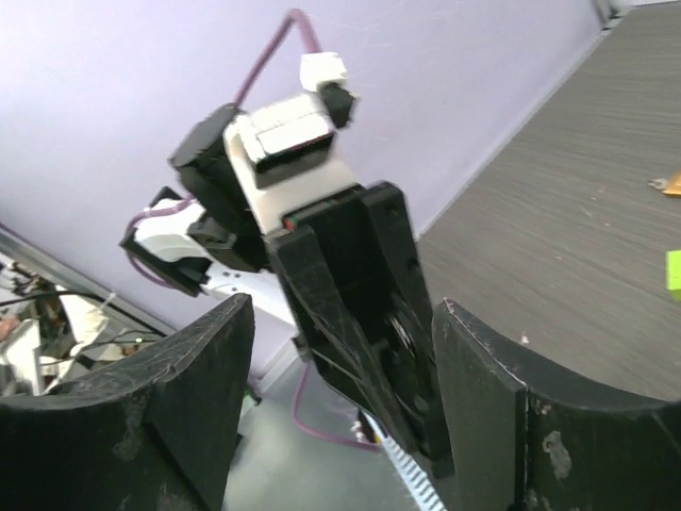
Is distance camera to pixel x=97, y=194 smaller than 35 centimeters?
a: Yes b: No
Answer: b: No
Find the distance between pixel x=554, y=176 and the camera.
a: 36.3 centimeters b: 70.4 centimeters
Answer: b: 70.4 centimeters
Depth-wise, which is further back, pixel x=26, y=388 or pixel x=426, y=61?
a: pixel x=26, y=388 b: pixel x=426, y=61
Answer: b: pixel x=426, y=61
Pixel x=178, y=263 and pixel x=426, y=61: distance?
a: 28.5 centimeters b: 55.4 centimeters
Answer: b: 55.4 centimeters
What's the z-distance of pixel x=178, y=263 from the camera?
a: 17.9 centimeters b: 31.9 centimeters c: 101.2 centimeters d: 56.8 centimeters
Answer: d: 56.8 centimeters
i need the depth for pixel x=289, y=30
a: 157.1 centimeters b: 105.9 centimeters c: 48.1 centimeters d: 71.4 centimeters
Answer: d: 71.4 centimeters
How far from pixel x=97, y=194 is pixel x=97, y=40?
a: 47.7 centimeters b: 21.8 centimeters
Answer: b: 21.8 centimeters
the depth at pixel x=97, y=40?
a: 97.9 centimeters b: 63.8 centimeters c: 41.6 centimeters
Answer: b: 63.8 centimeters
